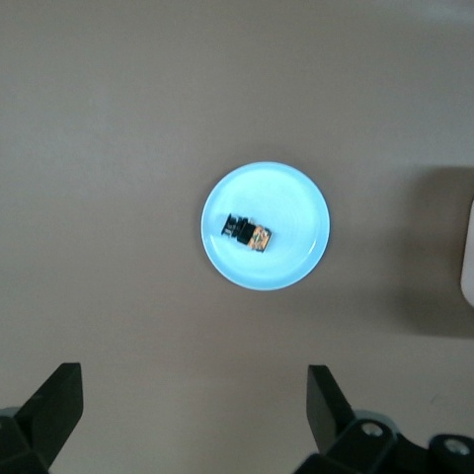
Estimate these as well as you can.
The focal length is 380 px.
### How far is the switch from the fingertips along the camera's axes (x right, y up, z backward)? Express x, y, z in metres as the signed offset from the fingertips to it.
0.051, 0.075, -0.378

